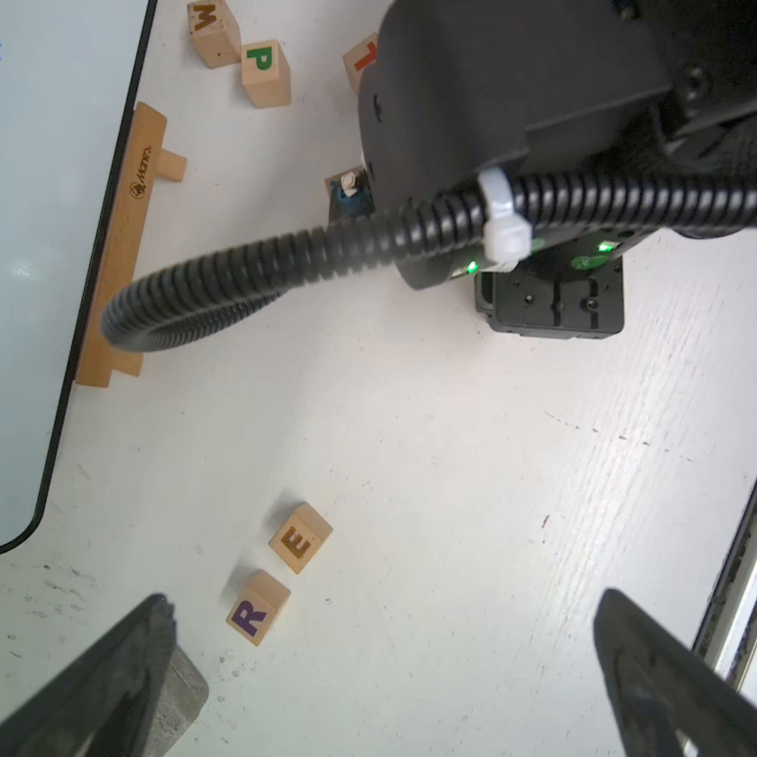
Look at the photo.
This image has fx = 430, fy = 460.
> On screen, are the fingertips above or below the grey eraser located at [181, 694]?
In the image, the fingertips are above the grey eraser located at [181, 694].
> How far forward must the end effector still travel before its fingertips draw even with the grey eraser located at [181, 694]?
11.5 cm more.
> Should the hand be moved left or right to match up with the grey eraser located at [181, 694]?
Going by the photo, left.
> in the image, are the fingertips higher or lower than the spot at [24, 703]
In the image, the fingertips appear higher than the spot at [24, 703].
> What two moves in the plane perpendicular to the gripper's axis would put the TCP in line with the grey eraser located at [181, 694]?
Move the gripper 15.0 cm to the left and 24.8 cm down.
